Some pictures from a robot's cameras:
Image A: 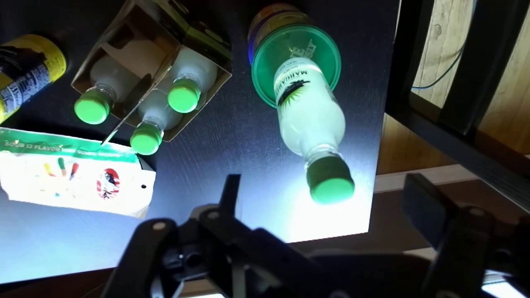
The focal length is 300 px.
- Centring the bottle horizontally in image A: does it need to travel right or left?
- Right.
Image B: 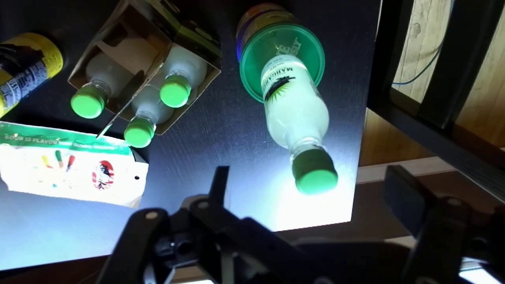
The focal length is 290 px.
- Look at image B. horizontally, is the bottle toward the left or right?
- Left.
